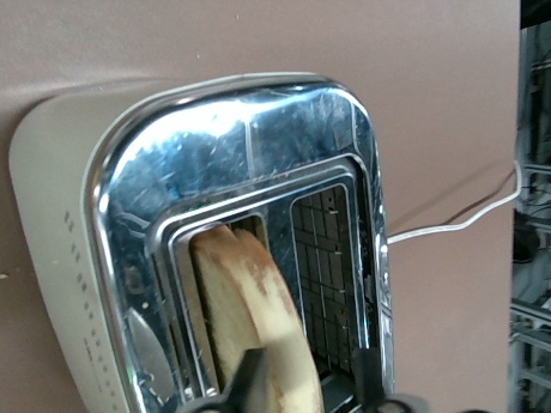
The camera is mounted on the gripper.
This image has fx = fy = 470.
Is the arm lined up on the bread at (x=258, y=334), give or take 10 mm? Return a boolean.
false

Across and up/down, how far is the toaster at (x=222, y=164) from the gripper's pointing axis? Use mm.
You'd move 37 mm left and 73 mm up.

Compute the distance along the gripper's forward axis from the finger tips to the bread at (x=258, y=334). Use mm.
Still 25 mm.

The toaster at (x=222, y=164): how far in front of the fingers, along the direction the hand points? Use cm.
Estimated 2.9 cm.

